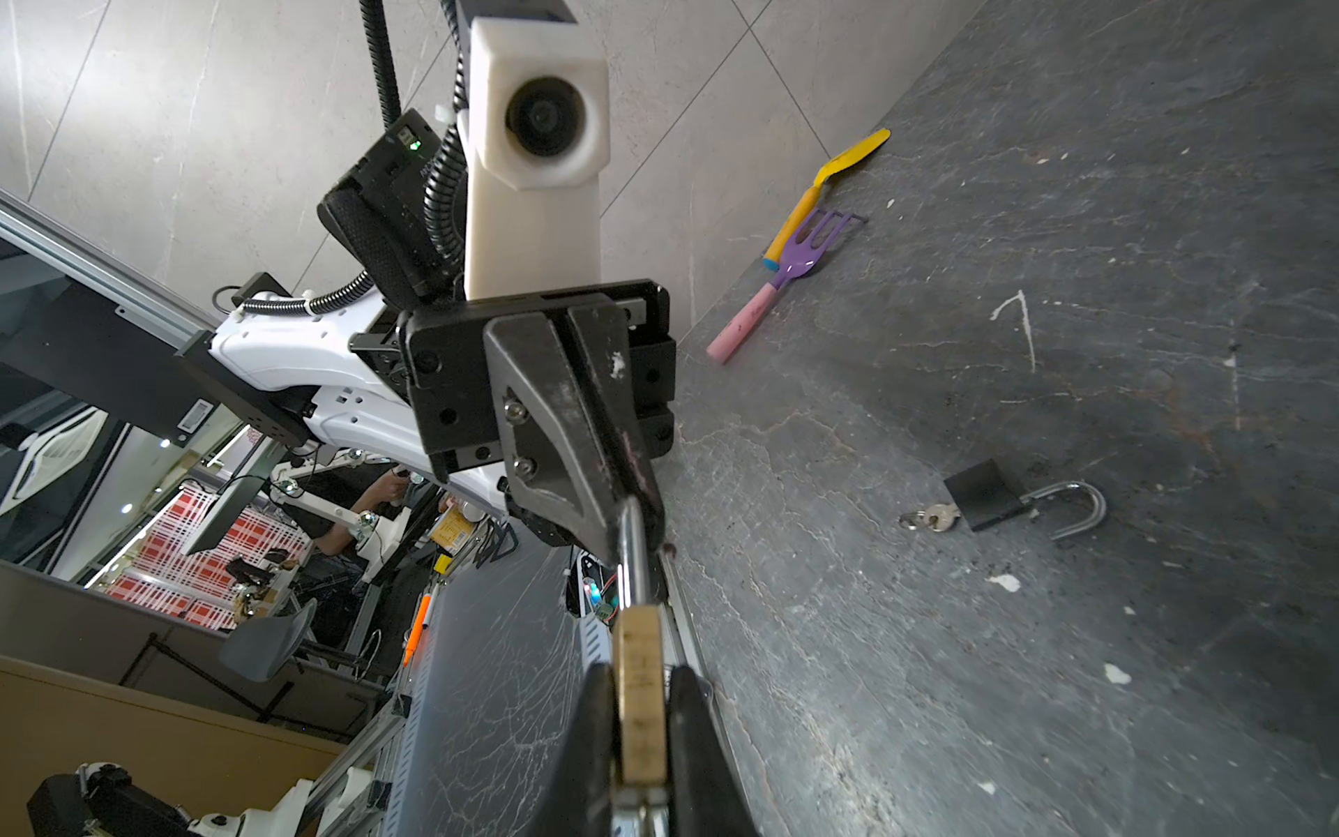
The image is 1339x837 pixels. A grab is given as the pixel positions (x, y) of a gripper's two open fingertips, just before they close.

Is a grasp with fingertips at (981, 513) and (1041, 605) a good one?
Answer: No

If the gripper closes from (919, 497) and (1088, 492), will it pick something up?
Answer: No

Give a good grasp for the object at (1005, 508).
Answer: [[971, 458], [1023, 534]]

